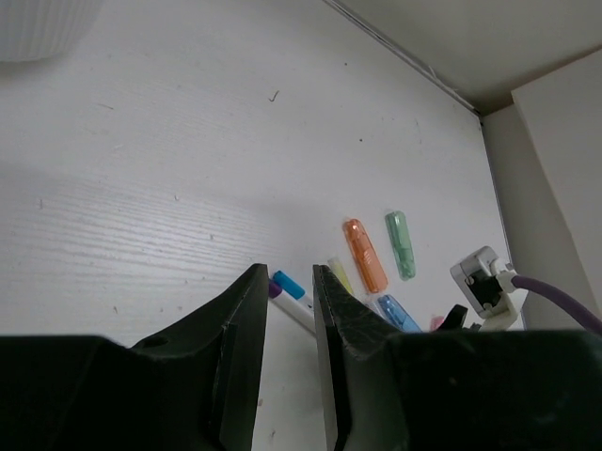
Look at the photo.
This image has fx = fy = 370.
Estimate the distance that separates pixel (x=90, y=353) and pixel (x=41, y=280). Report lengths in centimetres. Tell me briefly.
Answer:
22.6 cm
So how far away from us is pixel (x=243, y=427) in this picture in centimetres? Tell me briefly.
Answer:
About 9.6 cm.
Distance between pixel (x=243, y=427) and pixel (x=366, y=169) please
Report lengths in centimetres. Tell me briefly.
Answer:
~39.9 cm
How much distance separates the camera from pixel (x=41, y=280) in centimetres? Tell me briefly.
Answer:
About 21.6 cm from the camera.
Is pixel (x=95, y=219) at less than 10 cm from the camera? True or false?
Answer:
false
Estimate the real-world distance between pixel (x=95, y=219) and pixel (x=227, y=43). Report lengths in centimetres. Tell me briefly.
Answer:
Approximately 22.3 cm.
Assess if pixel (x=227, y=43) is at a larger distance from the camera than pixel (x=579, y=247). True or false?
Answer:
false
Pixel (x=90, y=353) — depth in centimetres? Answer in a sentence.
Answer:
Its depth is about 3.4 cm.
